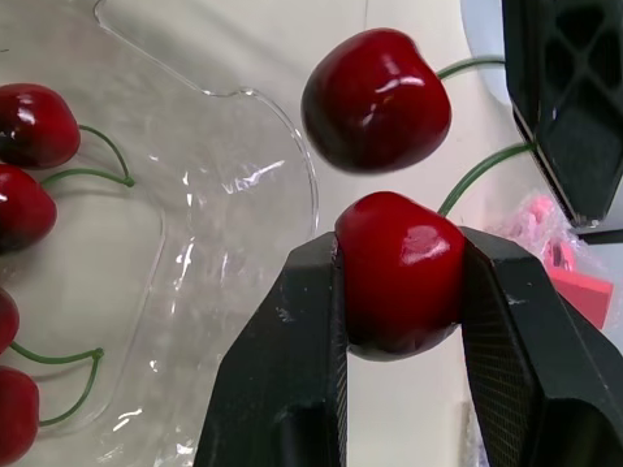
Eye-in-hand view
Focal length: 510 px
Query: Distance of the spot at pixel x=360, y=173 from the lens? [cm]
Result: About 10.8 centimeters.
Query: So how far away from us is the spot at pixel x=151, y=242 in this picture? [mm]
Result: About 237 millimeters.
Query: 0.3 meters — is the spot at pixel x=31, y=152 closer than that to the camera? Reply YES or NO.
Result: YES.
